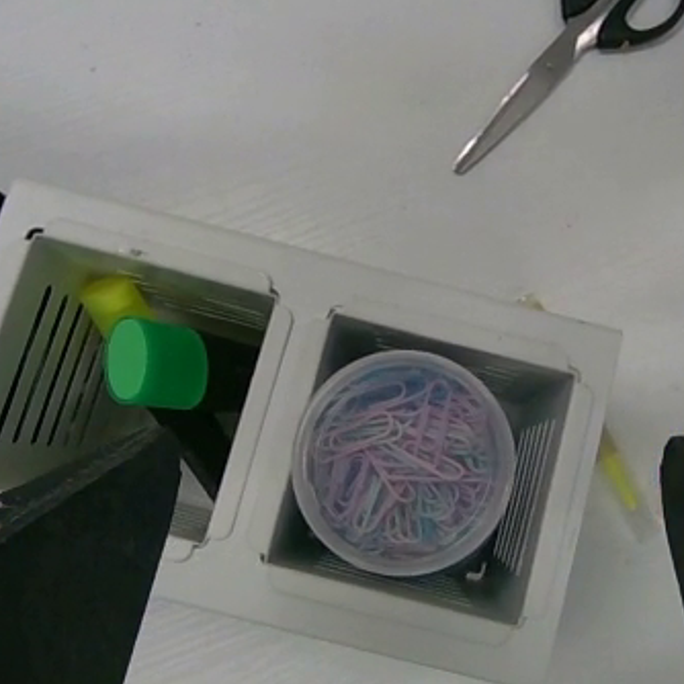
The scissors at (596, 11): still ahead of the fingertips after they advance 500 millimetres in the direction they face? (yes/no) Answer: no
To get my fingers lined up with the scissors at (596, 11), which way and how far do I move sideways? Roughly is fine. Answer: 8 centimetres right
